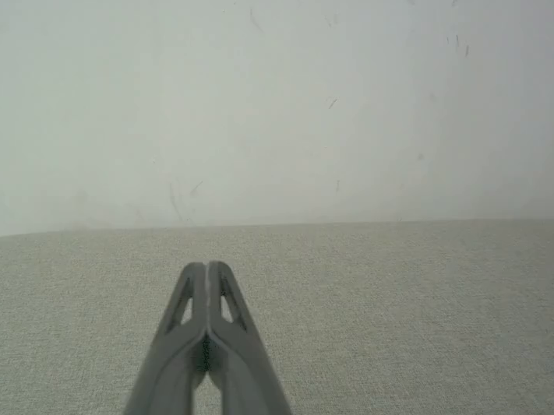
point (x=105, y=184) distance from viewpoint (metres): 0.575
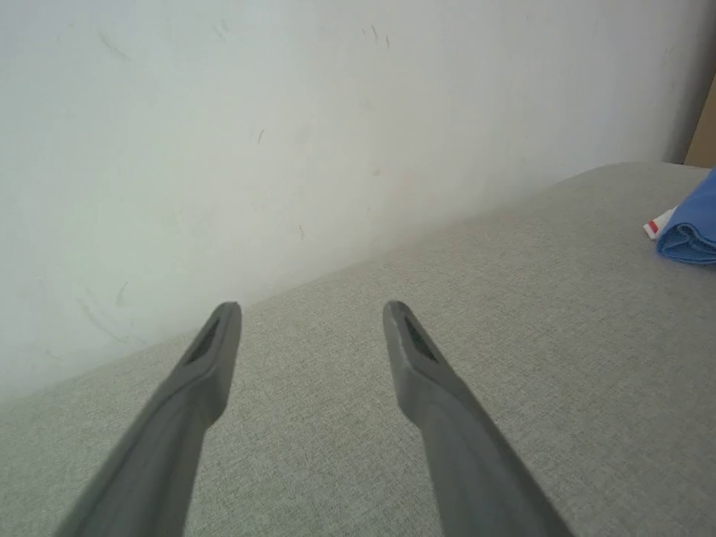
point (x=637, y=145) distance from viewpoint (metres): 0.854
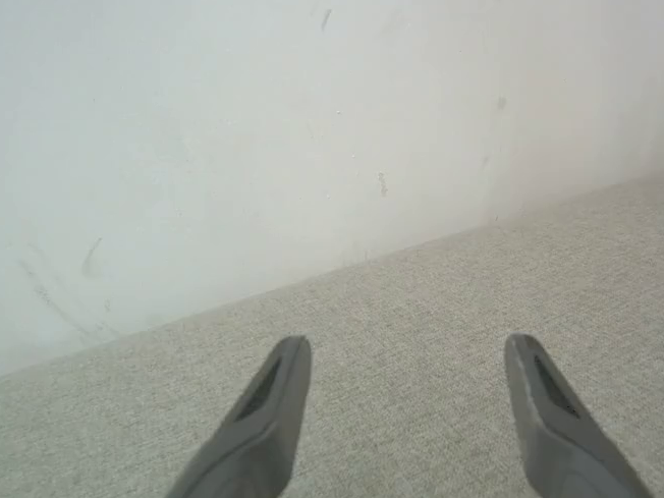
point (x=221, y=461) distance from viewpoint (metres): 0.074
